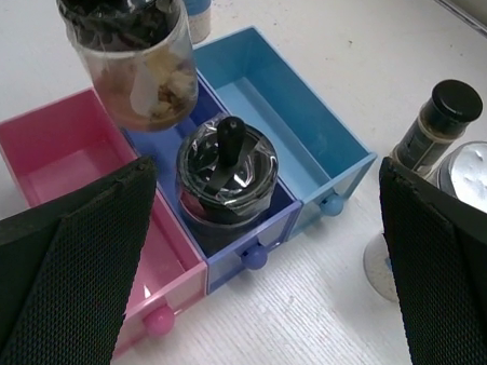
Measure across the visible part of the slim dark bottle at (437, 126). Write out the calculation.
True size ~ 3.6 cm
Edge pixels: (419, 114), (457, 139)
Size in the image = sqrt((457 - 419)**2 + (139 - 114)**2) = 45 px
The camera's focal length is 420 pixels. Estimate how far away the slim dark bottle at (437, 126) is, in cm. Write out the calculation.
Distance = focal length * true size / size in the image = 420 * 3.6 / 45 = 33.6 cm
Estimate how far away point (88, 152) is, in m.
0.36
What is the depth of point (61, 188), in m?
0.34
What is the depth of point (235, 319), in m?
0.31
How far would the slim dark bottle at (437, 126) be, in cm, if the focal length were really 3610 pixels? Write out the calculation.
Distance = focal length * true size / size in the image = 3610 * 3.6 / 45 = 288.8 cm
